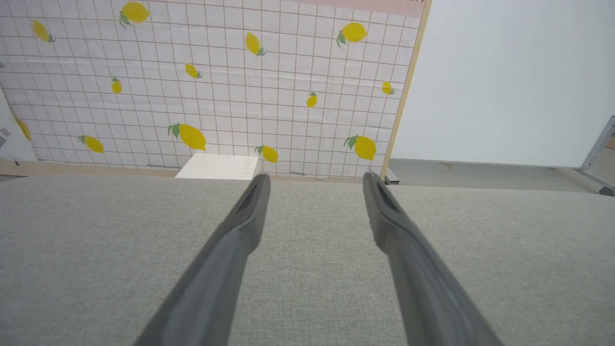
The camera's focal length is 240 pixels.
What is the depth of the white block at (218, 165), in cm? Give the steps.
Actual size ≈ 22.6 cm
Opposite edges: (184, 165), (255, 167)
Apparent size = √((255 - 184)² + (167 - 165)²) = 71 px
Distance = focal length · actual size / apparent size = 240 · 22.6 / 71 = 76.4 cm
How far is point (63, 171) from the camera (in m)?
0.831
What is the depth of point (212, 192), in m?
0.302
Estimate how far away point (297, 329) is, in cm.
16.1
